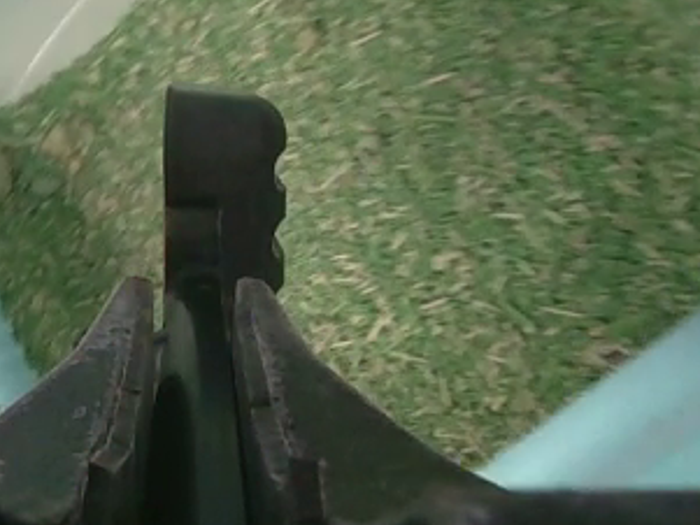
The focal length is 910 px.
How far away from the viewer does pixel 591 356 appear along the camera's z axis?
369 millimetres

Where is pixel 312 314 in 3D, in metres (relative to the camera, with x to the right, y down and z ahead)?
(-0.017, 0.022, 0.402)

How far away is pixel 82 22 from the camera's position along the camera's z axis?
0.436 metres

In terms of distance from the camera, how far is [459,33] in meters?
0.397

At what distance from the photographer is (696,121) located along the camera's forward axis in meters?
0.377

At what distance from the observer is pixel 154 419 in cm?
11.4

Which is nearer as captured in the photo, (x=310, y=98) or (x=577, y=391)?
(x=577, y=391)

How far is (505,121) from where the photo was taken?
37.9 centimetres

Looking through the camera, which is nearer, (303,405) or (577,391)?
(303,405)

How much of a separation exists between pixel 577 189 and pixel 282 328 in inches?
10.47

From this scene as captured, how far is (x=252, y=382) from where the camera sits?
10.6 cm

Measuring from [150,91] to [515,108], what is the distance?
183 mm

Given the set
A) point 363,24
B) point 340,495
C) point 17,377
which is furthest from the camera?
point 363,24

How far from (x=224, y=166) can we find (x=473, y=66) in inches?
8.74

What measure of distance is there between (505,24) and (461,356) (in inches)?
5.58

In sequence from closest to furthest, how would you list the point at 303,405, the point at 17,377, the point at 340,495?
the point at 340,495 → the point at 303,405 → the point at 17,377

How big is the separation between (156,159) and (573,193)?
19.7cm

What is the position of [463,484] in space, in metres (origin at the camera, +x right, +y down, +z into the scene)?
(0.009, 0.018, 0.079)

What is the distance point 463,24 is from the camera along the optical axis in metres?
0.399

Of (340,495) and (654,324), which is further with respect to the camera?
(654,324)

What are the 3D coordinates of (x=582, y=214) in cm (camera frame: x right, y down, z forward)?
(8.9, -1.9, 37.0)

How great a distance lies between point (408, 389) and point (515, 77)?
0.137 m

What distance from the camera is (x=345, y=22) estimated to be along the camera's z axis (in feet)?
1.364
